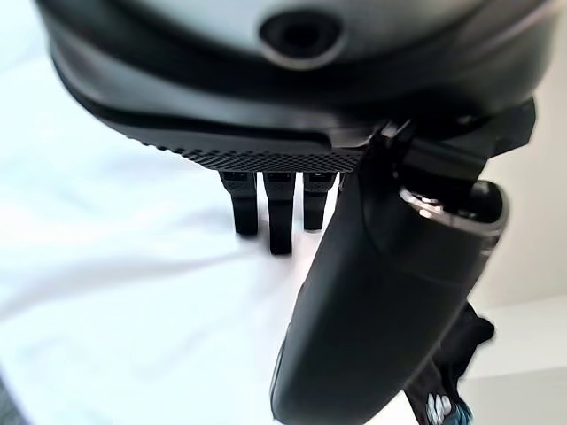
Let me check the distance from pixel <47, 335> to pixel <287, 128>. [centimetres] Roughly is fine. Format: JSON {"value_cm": 27}
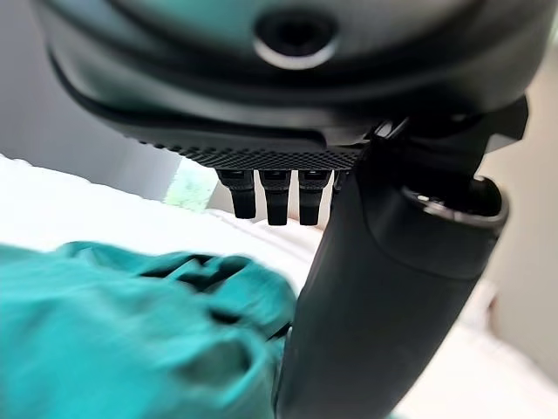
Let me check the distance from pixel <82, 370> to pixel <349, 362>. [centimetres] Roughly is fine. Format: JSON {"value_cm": 10}
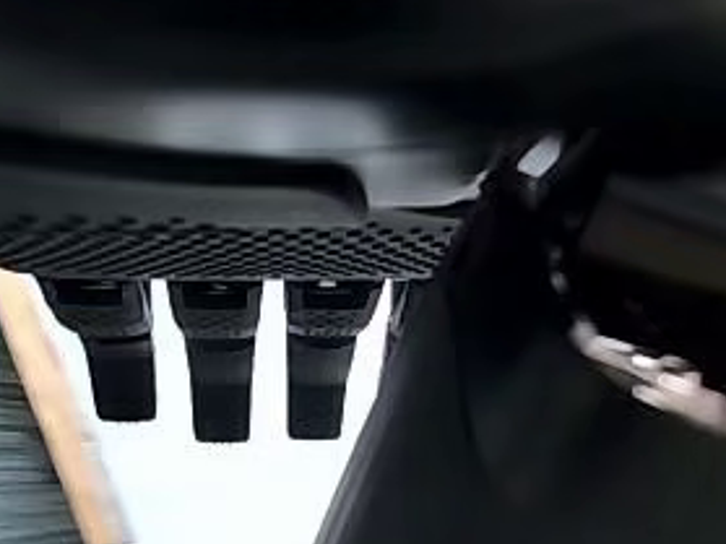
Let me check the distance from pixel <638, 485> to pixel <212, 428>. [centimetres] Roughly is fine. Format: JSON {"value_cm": 15}
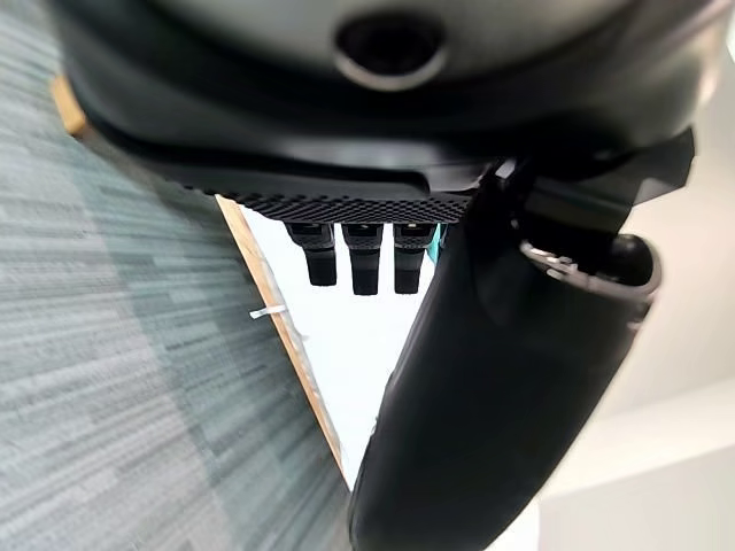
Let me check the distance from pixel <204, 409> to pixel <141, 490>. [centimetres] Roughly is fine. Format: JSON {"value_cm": 21}
